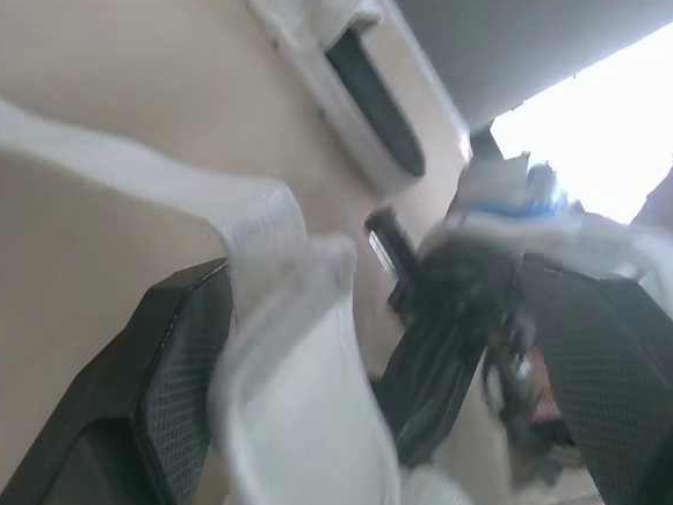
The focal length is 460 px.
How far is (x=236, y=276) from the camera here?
9.1 centimetres

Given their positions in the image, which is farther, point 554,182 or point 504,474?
point 504,474

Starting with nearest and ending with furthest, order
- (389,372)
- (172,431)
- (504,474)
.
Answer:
(172,431) < (389,372) < (504,474)

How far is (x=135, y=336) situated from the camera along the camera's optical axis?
0.215 ft

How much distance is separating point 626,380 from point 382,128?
0.272m

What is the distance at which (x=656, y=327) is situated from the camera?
0.065 m

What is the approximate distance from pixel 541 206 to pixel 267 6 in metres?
0.214

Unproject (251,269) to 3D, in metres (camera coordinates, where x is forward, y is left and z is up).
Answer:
(0.095, 0.017, -0.003)

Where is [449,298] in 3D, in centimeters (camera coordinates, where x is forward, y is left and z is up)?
(19.8, -4.9, -2.0)

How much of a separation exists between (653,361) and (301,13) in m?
0.290

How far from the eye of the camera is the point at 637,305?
2.76 inches

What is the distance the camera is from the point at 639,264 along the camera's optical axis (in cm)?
16.0

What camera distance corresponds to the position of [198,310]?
73 mm

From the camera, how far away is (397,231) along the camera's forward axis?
221 mm

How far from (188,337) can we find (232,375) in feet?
0.040

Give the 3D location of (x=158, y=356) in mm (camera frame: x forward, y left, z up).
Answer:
(62, 24, -14)

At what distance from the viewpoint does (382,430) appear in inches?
5.11

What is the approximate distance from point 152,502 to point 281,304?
0.040m

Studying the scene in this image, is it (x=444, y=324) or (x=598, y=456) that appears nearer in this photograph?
(x=598, y=456)

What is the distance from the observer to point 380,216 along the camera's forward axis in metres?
0.224

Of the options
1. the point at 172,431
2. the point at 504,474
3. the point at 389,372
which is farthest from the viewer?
the point at 504,474

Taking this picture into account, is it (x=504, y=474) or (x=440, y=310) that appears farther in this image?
(x=504, y=474)

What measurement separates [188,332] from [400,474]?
102mm
